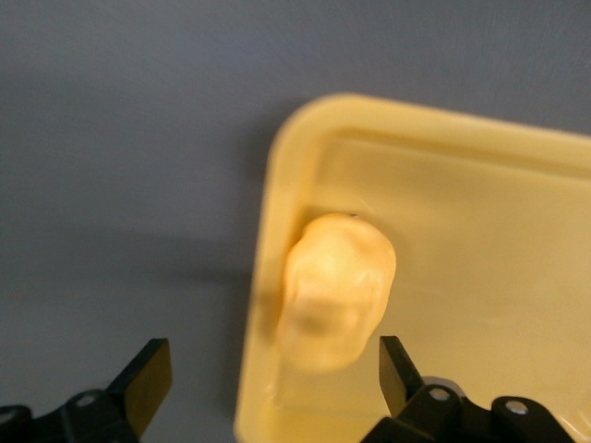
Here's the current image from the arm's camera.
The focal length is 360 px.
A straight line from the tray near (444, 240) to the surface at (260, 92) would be 13.8 centimetres long.
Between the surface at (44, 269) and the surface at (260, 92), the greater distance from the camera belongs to the surface at (44, 269).
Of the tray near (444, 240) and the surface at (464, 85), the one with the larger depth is the tray near (444, 240).
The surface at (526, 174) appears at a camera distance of 20.2 centimetres.
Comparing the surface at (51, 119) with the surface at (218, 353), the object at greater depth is the surface at (218, 353).
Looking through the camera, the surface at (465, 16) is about 17.3 centimetres away.
